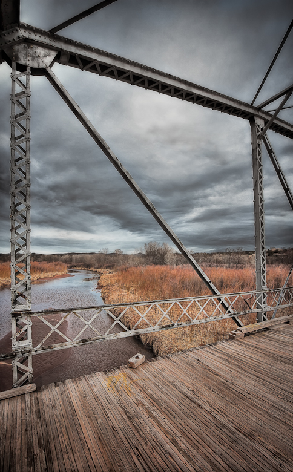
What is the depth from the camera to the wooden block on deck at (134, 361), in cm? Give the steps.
Opposite edges: (127, 366), (144, 355)
Physical size parallel to the image plane: about 39.2 cm
Apparent size = sqrt((144 - 127)^2 + (366 - 355)^2) = 20 px
Focal length: about 210 px
Distance from the camera = focal length * physical size / apparent size = 210 * 39.2 / 20 = 411.6 cm
